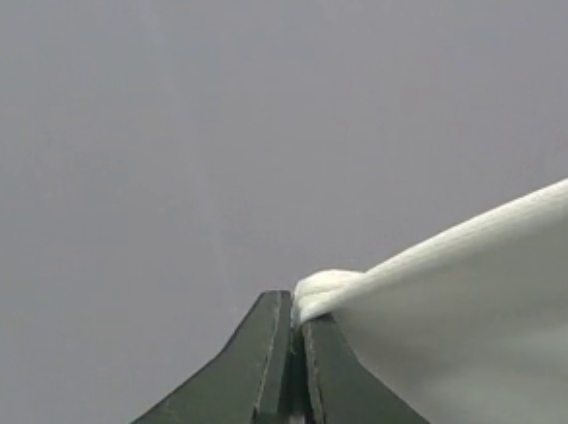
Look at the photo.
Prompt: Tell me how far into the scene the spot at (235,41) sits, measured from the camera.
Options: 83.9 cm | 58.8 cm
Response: 58.8 cm

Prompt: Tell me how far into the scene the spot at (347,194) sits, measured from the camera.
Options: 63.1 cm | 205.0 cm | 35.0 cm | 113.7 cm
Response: 63.1 cm

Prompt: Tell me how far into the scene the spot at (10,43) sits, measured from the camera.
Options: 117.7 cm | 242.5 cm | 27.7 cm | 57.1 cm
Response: 57.1 cm

